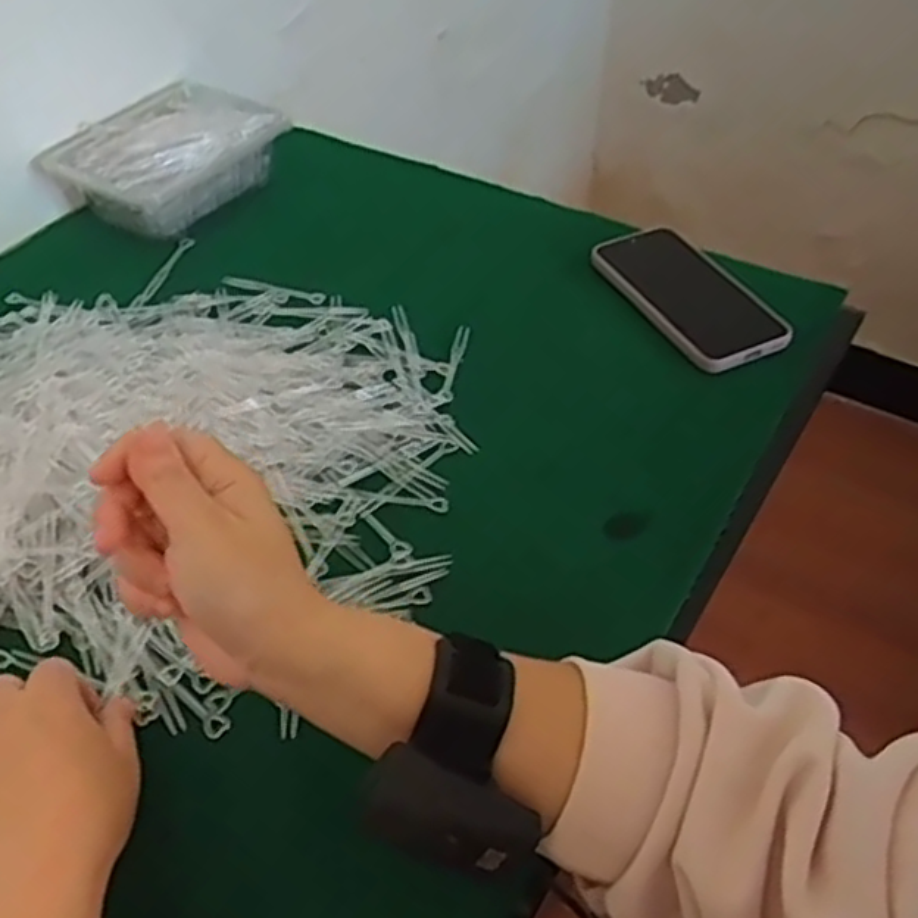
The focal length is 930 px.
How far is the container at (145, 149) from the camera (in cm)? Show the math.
Edges: (33, 164), (289, 123)
True size across the line of sight ≈ 22.3 cm
Size in pixels = sqrt((289 - 33)^2 + (164 - 123)^2) = 259 px
Distance from the camera = focal length * true size / size in pixels = 930 * 22.3 / 259 = 80.1 cm
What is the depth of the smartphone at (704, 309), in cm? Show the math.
Edges: (615, 237), (756, 360)
True size across the line of sight ≈ 14.2 cm
Size in pixels = sqrt((756 - 615)^2 + (360 - 237)^2) = 187 px
Distance from the camera = focal length * true size / size in pixels = 930 * 14.2 / 187 = 70.6 cm
